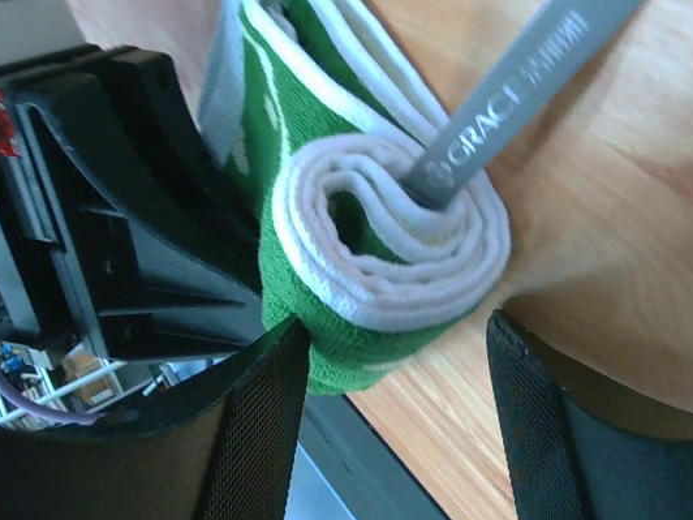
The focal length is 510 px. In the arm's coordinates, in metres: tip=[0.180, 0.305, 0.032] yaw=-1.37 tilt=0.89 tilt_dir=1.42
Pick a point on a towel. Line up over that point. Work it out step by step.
Towel: at (318, 114)
Going straight down, the gripper lands at: (399, 327)
Offset right in the image ≈ -0.030 m
Offset up in the image ≈ 0.057 m
Image right, in the arm's axes = (cos(yaw), sin(yaw)) = (cos(-1.37), sin(-1.37)) = (0.199, -0.980)
Image up, in the arm's axes = (-sin(yaw), cos(yaw)) = (0.980, 0.199)
Move = offset right × image right + offset up × image up = -0.030 × (0.199, -0.980) + 0.057 × (0.980, 0.199) = (0.050, 0.041) m
Goal = tip + move = (0.180, 0.305) + (0.050, 0.041) = (0.230, 0.346) m
Distance to move = √(0.050² + 0.041²) = 0.065 m
Lined up to begin with (within 0.02 m)? 0.065 ≥ 0.02, so no
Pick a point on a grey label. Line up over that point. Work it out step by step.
Grey label: at (593, 3)
Going straight down, the gripper lands at: (399, 327)
Offset right in the image ≈ 0.034 m
Offset up in the image ≈ 0.089 m
Image right, in the arm's axes = (cos(yaw), sin(yaw)) = (cos(-1.37), sin(-1.37)) = (0.199, -0.980)
Image up, in the arm's axes = (-sin(yaw), cos(yaw)) = (0.980, 0.199)
Move = offset right × image right + offset up × image up = 0.034 × (0.199, -0.980) + 0.089 × (0.980, 0.199) = (0.094, -0.016) m
Goal = tip + move = (0.180, 0.305) + (0.094, -0.016) = (0.274, 0.289) m
Distance to move = √(0.094² + (-0.016)²) = 0.095 m
Lined up to begin with (within 0.02 m)? 0.095 ≥ 0.02, so no
